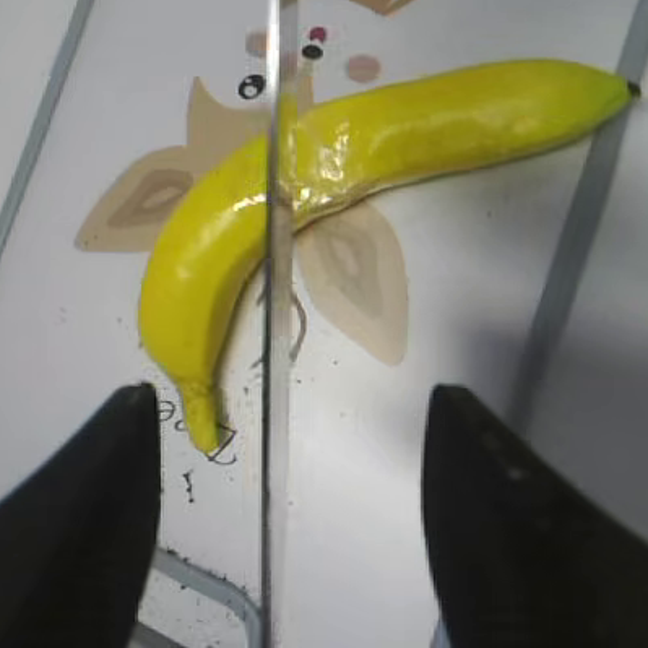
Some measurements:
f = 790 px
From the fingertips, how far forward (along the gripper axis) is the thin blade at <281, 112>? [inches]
Around 7.1 in to go.
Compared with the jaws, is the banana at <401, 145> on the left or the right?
Right for the banana at <401, 145>.
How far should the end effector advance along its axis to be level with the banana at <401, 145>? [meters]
0.138 m along the approach axis.
